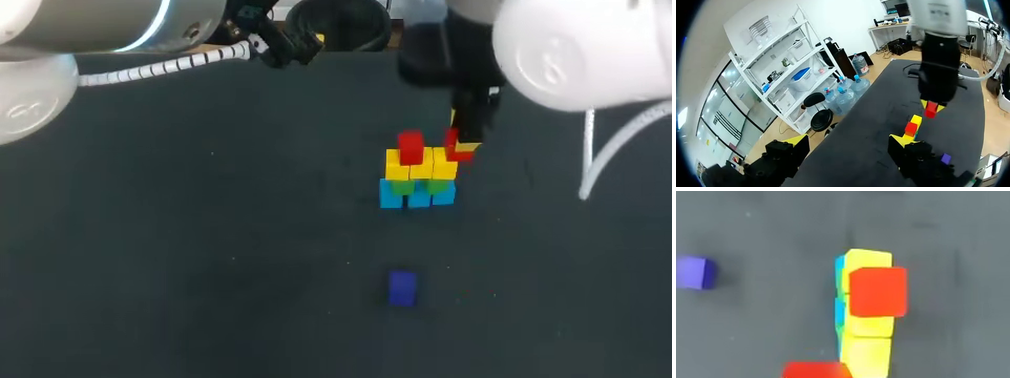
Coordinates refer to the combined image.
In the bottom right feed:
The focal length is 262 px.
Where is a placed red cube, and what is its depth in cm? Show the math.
Location: (878, 291)
Endpoints: (849, 292), (908, 292)
Apparent span = 908 − 849 = 59 px
Actual span ≈ 3.6 cm
Distance from the camera = focal length × actual span / apparent span = 262 × 3.6 / 59 = 16.0 cm
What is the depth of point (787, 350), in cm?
26.2
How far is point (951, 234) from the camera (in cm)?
28.3
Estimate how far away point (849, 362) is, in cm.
18.0
